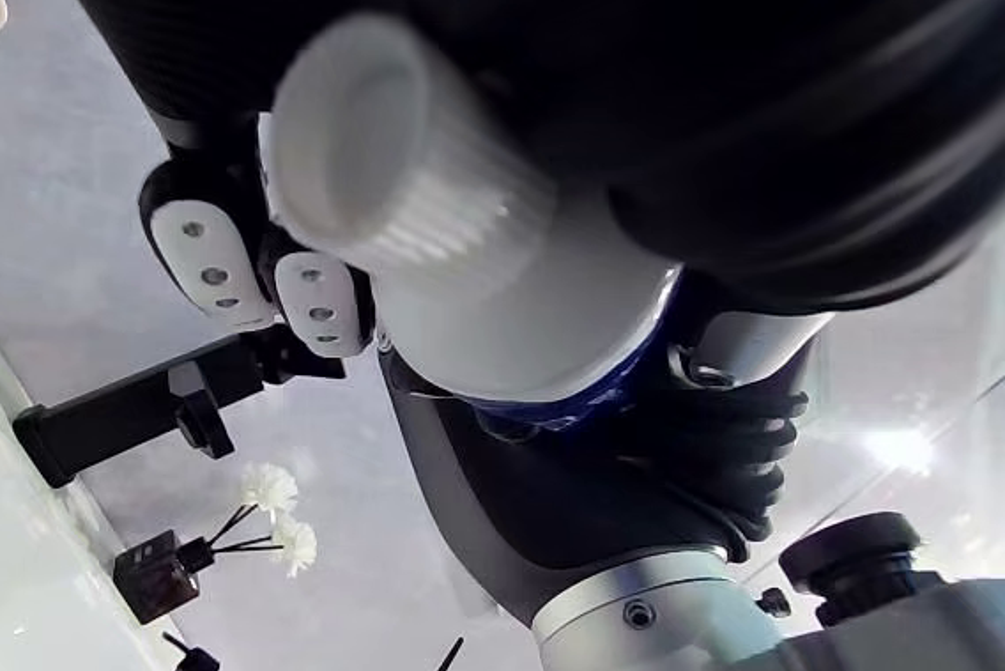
How much jaw opening does the white cap require?
Options: 36 mm | 142 mm | 71 mm | 18 mm
Answer: 36 mm
I'd like the distance from the camera to the white cap.
Options: 37 mm | 88 mm | 57 mm
Answer: 57 mm
